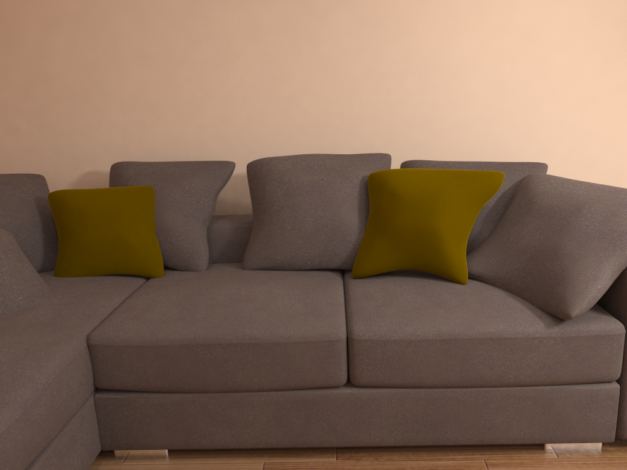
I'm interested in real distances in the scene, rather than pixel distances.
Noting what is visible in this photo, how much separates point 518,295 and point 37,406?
1802 millimetres

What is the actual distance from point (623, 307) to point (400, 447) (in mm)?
1012

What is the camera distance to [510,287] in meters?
2.25

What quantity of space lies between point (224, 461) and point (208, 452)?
96 mm

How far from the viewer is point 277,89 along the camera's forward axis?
322 cm

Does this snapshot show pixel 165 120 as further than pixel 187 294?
Yes

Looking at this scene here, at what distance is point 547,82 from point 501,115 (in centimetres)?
31

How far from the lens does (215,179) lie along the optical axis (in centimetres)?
295

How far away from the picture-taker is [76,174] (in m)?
3.39

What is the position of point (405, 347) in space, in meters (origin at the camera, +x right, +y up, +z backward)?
(0.34, -0.42, -2.02)

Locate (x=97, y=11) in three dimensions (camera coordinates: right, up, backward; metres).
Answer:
(-1.26, 1.30, -3.15)

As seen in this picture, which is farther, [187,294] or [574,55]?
[574,55]

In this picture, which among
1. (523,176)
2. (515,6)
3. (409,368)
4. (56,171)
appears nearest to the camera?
(409,368)

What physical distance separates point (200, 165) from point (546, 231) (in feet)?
5.92

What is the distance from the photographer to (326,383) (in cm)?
207

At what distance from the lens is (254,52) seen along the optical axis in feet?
10.4

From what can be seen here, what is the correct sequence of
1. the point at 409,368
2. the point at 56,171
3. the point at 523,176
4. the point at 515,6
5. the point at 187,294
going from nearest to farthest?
the point at 409,368 < the point at 187,294 < the point at 523,176 < the point at 515,6 < the point at 56,171

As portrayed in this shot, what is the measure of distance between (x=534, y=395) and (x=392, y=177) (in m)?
1.13

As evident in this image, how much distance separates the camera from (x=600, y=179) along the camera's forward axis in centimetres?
329

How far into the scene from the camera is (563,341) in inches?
78.3

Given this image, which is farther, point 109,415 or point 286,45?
point 286,45

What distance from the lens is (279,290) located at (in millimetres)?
2395

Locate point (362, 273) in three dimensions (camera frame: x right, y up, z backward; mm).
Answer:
(232, -180, -2551)
